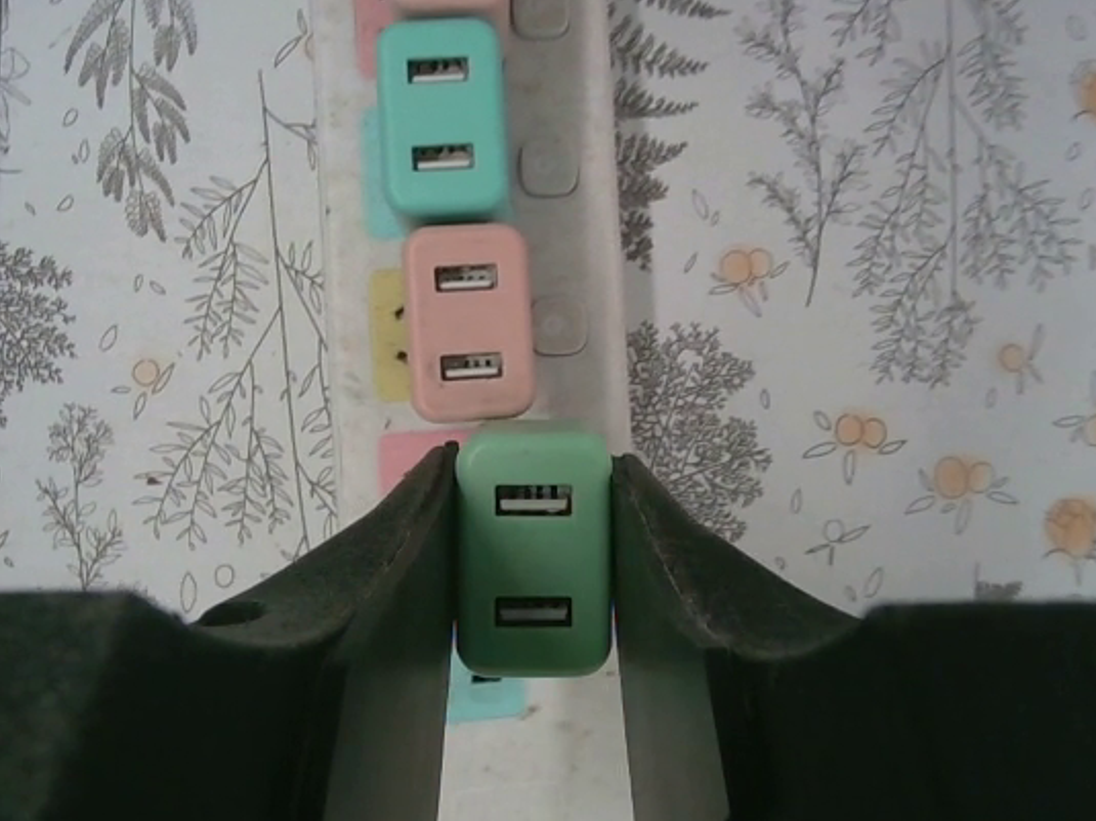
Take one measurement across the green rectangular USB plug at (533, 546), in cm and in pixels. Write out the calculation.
Actual size ≈ 3.9 cm
Endpoints: (533, 424), (533, 676)
Apparent size = 676 − 424 = 252 px
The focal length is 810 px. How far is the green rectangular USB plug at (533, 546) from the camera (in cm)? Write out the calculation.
Distance from the camera = focal length × actual size / apparent size = 810 × 3.9 / 252 = 12.5 cm
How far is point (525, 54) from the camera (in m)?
0.210
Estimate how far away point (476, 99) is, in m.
0.163
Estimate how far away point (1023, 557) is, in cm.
25.4
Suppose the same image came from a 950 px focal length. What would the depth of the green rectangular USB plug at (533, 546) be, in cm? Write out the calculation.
Distance from the camera = focal length × actual size / apparent size = 950 × 3.9 / 252 = 14.7 cm
